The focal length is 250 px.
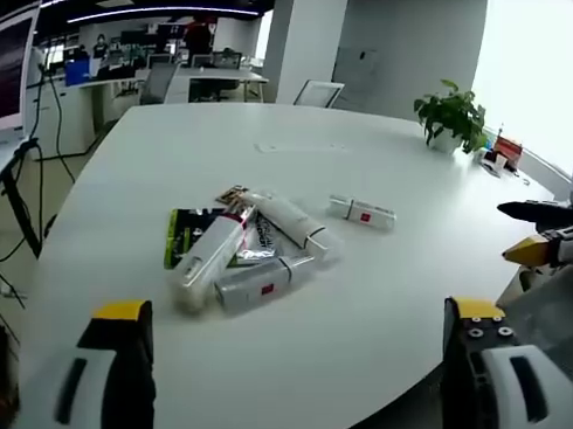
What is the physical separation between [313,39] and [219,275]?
3.109 metres

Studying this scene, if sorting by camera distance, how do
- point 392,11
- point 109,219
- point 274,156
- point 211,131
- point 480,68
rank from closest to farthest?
point 109,219 < point 274,156 < point 211,131 < point 480,68 < point 392,11

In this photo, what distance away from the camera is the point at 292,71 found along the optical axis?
2.640 m

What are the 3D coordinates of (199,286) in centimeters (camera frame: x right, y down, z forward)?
(-8.9, 7.5, 23.3)

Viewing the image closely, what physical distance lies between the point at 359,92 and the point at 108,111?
11.401ft

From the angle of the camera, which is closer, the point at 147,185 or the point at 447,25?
the point at 147,185

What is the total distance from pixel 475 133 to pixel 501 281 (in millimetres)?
794

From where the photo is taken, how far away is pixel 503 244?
411mm

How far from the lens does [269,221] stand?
38.9cm

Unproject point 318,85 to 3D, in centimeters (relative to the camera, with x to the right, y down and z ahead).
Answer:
(17.8, -72.6, 125.6)

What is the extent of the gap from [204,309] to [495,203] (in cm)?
85.7

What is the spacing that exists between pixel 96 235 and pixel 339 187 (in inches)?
18.40

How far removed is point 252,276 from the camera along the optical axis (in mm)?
260

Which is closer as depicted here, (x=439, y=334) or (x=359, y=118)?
(x=439, y=334)

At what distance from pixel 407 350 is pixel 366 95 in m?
3.555

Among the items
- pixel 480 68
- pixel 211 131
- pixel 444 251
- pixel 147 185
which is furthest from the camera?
pixel 480 68

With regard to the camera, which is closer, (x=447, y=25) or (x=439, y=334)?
(x=439, y=334)

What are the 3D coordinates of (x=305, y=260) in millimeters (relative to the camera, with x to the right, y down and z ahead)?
(24, 57, 304)

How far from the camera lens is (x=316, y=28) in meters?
2.352

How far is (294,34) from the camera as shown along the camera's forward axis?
7.606 feet

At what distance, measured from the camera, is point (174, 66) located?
161.6 centimetres

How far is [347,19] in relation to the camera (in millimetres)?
2992

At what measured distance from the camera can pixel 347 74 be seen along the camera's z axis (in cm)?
328.2
